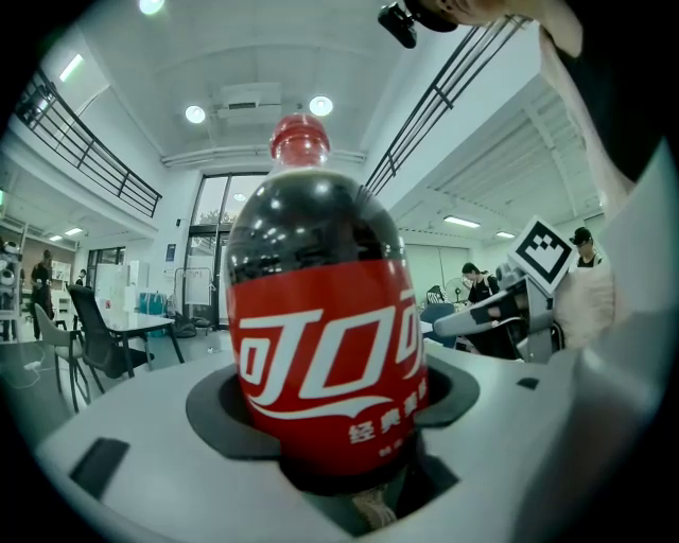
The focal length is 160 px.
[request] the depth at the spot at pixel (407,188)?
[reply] It's 235.6 centimeters away.
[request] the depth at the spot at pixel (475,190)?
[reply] It's 232.7 centimeters away.
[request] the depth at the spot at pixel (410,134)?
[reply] It's 215.1 centimeters away.
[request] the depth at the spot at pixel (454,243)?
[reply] It's 498.2 centimeters away.
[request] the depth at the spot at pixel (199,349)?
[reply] It's 204.2 centimeters away.
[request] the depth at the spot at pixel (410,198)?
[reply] It's 256.6 centimeters away.
